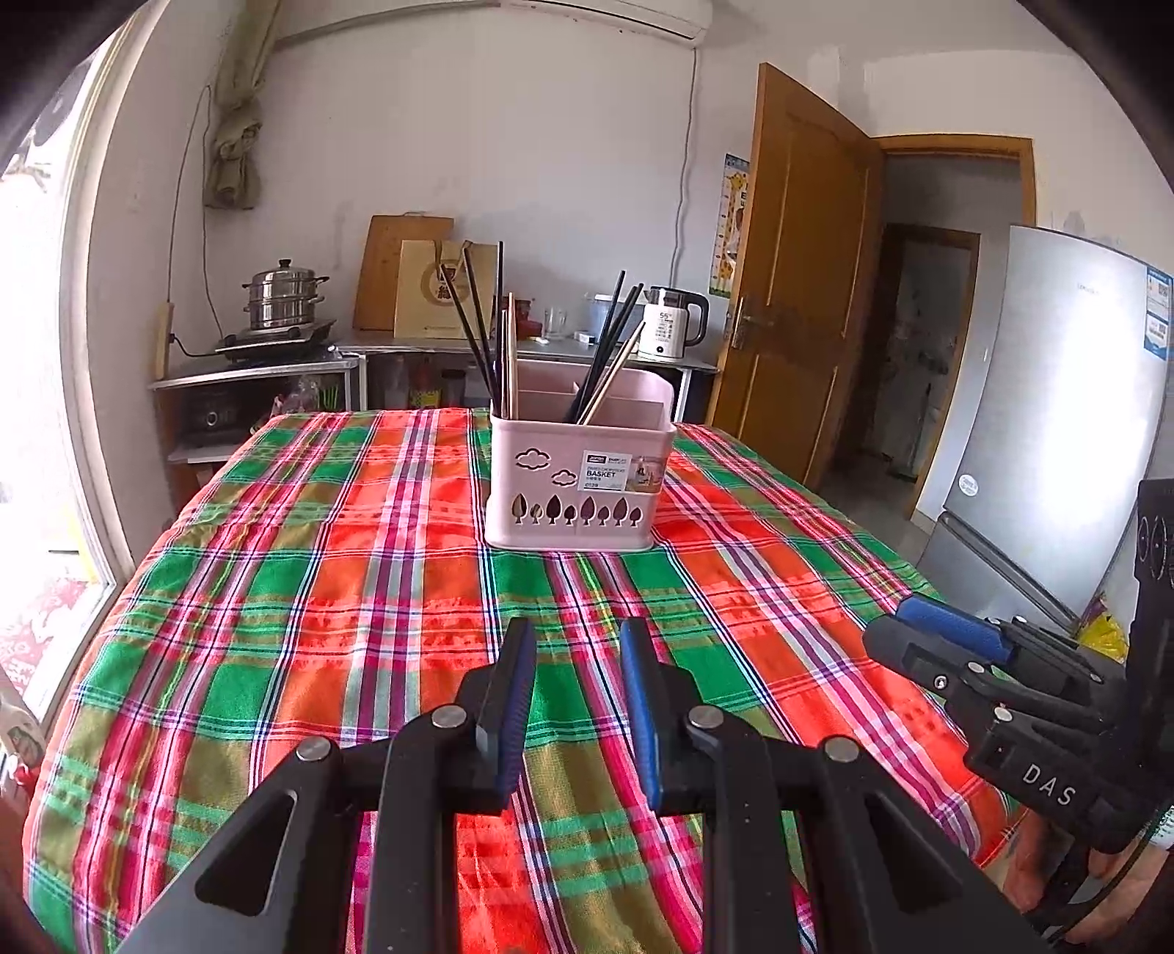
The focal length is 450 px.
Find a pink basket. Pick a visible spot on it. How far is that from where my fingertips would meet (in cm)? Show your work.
Where the fingertips would meet: at (580, 631), depth ≈ 13.1 cm
Pink basket: at (569, 485), depth ≈ 35.7 cm
Forward = object depth - fingertip depth = 35.7 - 13.1 = 22.6 cm
Right of the fingertips ≈ -1.0 cm
Down from the fingertips ≈ -5.7 cm
Total distance = √(forward² + right² + down²) = √(22.6² + (-1.0)² + (-5.7)²) = 23.3 cm
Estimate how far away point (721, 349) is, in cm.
142.3
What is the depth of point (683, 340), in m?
1.332
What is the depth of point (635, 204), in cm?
146.5
